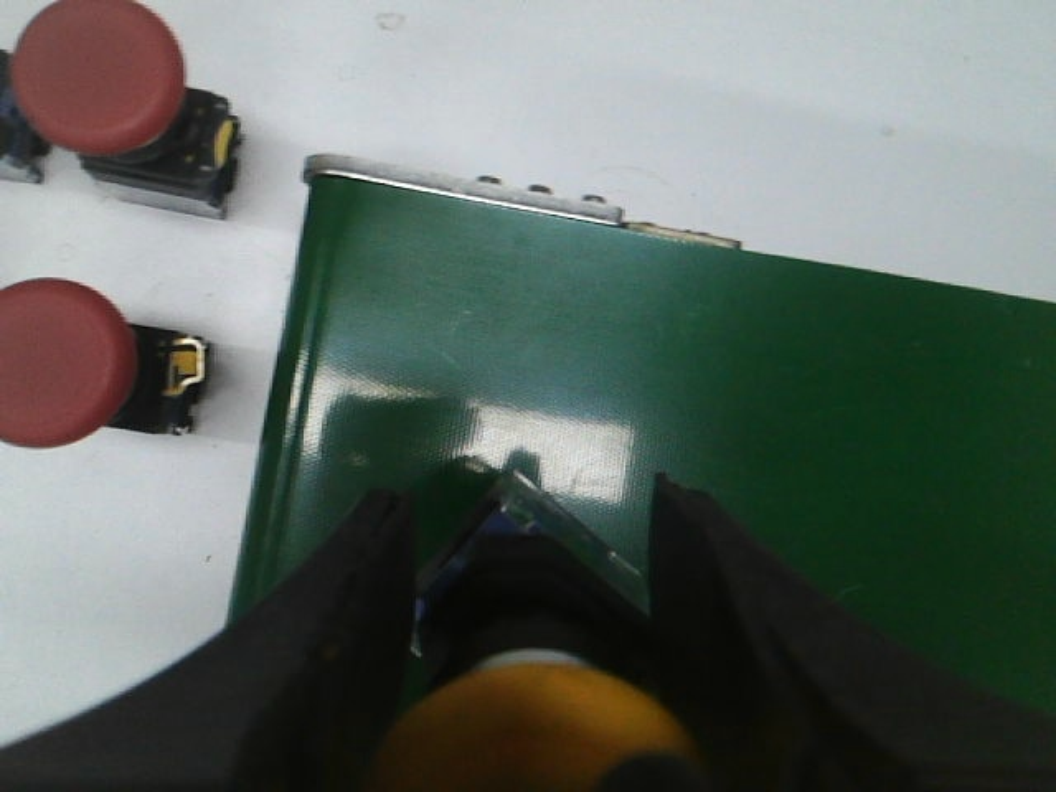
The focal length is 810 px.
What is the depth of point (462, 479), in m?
0.196
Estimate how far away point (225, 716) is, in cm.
6.5
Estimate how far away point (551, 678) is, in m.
0.097
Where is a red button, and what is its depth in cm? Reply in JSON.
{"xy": [68, 345], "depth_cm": 18.1}
